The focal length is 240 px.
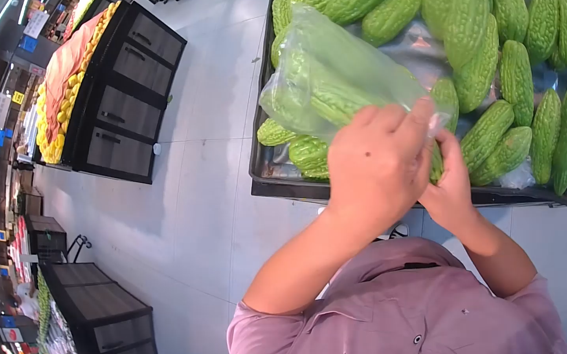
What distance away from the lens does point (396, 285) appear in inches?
10.54

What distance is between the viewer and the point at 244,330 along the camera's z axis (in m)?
0.25

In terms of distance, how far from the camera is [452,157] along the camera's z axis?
22.4cm

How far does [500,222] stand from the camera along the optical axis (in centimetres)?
88.1

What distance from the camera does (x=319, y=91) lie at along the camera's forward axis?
0.29 metres

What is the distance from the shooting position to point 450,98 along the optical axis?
12.19 inches

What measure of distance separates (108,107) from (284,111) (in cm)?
183.9

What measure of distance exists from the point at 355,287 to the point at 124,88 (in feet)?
7.07

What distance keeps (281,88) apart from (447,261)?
0.41 m

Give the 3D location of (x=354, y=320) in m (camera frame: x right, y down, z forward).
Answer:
(0.076, 0.161, 0.226)

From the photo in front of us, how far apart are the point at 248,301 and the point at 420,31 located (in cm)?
52.9

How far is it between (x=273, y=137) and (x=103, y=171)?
1746 mm

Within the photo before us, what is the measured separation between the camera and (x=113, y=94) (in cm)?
151.1

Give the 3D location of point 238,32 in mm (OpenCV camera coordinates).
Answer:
(-439, -1335, 1926)

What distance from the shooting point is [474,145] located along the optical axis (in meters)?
0.31

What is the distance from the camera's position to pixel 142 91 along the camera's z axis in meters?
1.79

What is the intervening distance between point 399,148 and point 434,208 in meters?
0.13

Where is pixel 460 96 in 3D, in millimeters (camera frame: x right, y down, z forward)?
(297, -134, 308)
